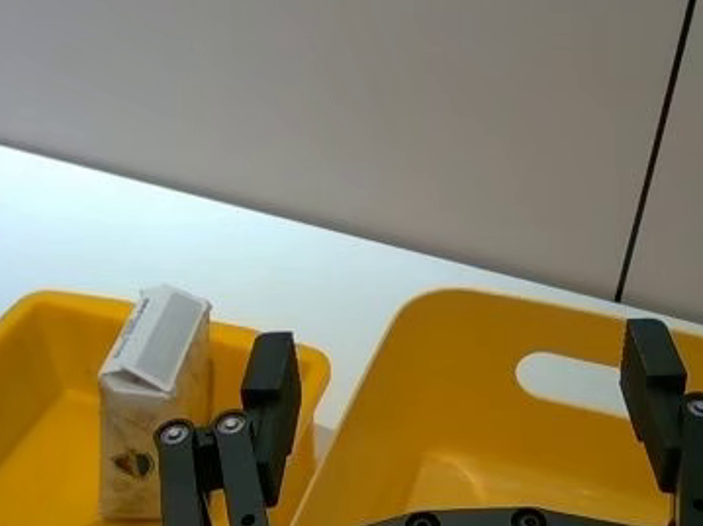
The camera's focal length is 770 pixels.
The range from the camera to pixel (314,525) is 11.5 inches.
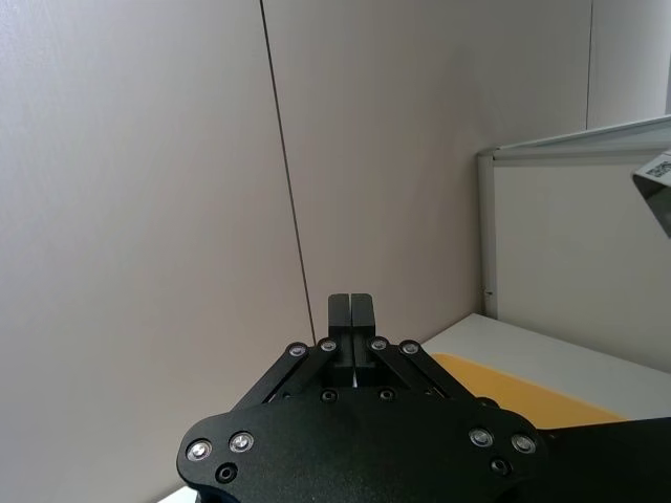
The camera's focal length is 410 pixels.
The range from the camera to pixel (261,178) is 22.1 inches.
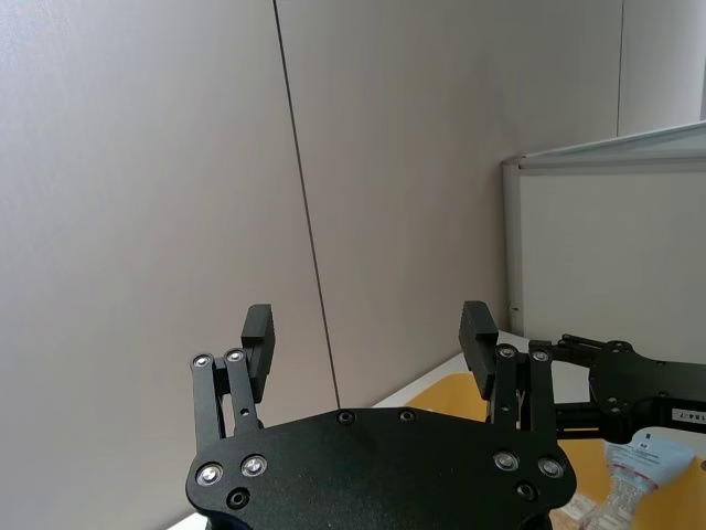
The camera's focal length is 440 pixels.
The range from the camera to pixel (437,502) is 4.0 inches.
